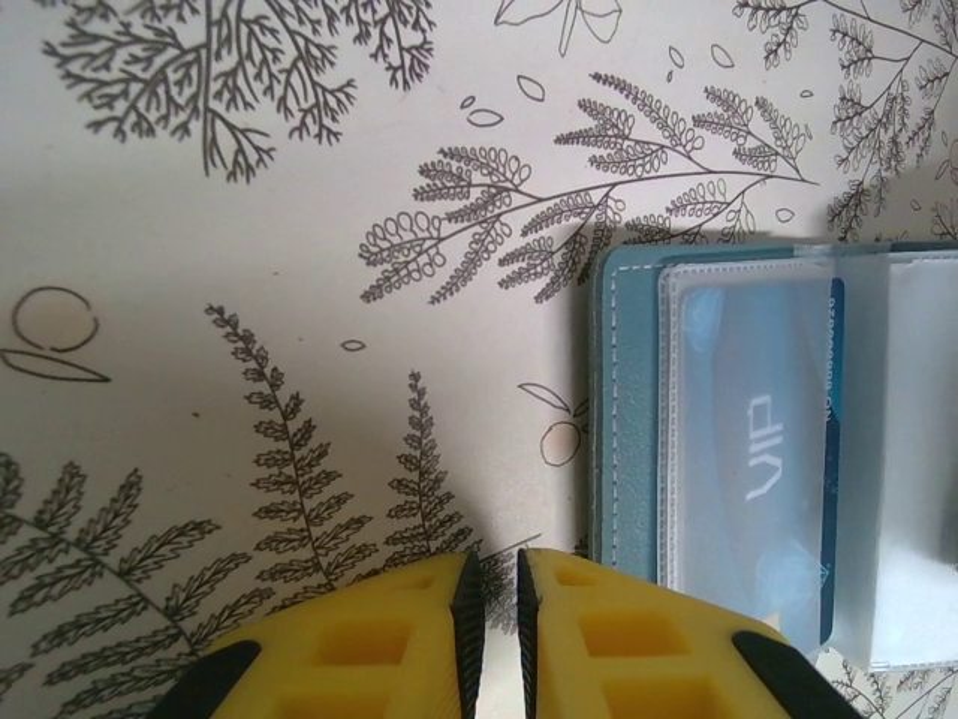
> To centre the blue credit card at (755, 450) in the photo, should the camera be panned right or left?
Right.
> Which direction, left or right, would you tug the open teal wallet at (624, 420) to get it nearer the middle of the image?
Left.
